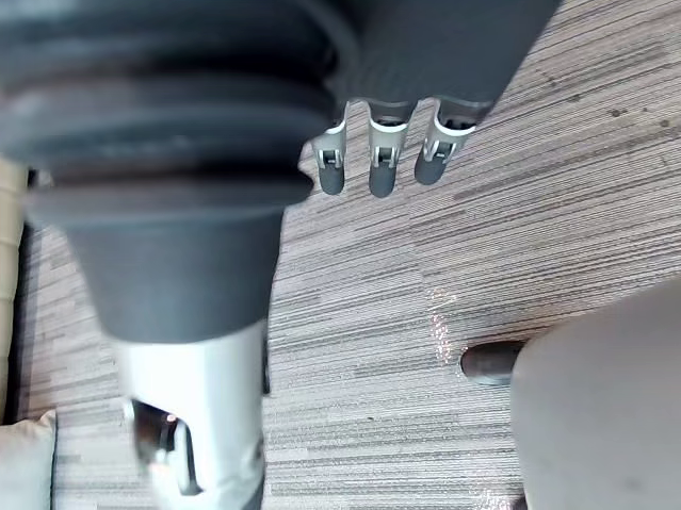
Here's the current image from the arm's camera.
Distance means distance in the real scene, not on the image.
<question>Estimate the distance that separates pixel (539, 157) and pixel (233, 52).</question>
<answer>22 inches</answer>
<question>Could you figure out which of pixel (74, 279) and pixel (396, 45) is farther away?</question>
<answer>pixel (74, 279)</answer>
<question>Camera distance of pixel (539, 157)?</question>
<answer>19 inches</answer>
<question>distance from pixel (363, 239) to pixel (74, 279)?</question>
<answer>39 inches</answer>
